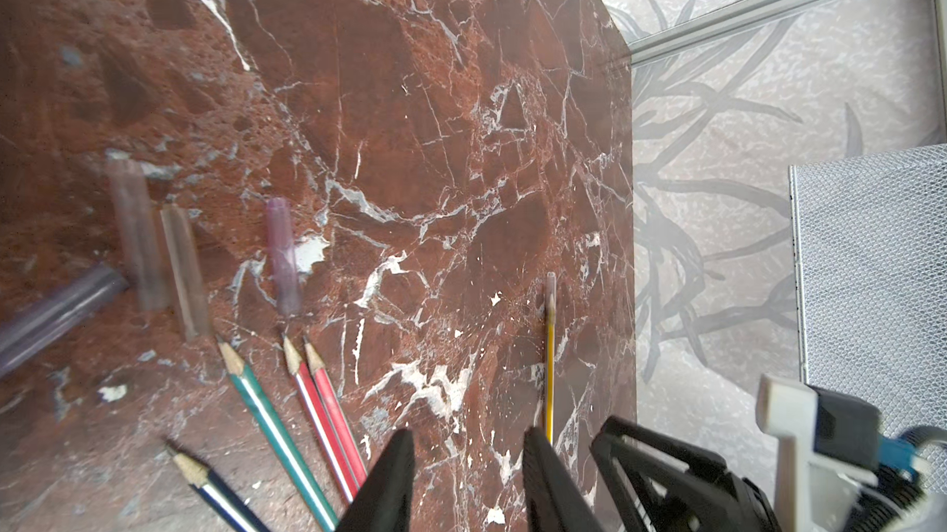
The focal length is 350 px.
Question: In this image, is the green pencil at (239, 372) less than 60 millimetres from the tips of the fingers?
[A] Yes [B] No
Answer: B

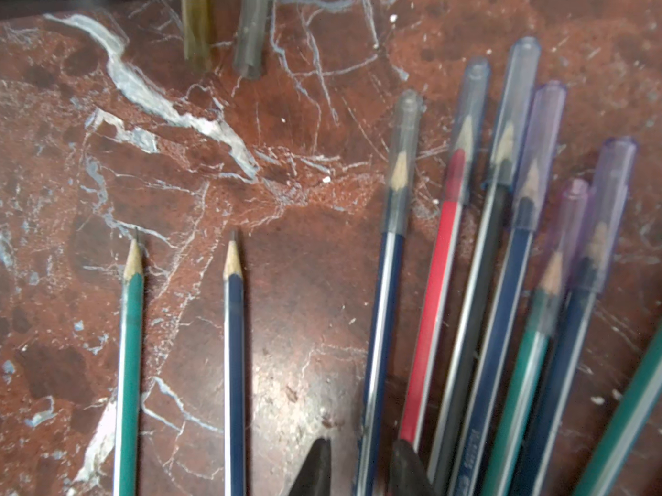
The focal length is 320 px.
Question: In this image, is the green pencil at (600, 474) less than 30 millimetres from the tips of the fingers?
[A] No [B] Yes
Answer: A

